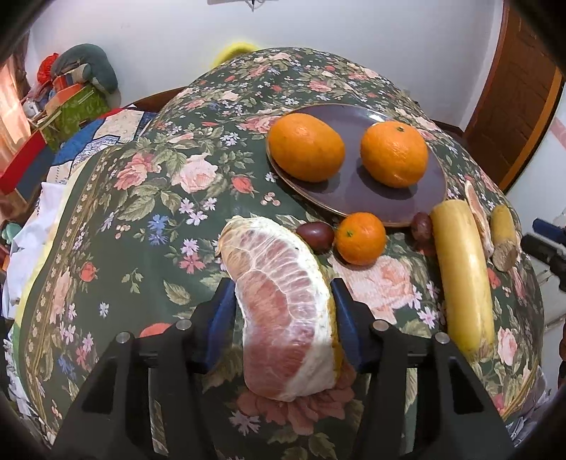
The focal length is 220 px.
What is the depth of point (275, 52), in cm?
43.8
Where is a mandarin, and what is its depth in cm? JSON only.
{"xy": [361, 238], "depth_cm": 12.5}
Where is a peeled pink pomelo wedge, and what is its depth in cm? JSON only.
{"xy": [276, 262], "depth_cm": 11.2}
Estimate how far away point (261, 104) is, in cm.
33.4
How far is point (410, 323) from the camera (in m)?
0.108
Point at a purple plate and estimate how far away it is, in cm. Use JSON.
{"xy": [400, 202], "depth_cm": 18.0}
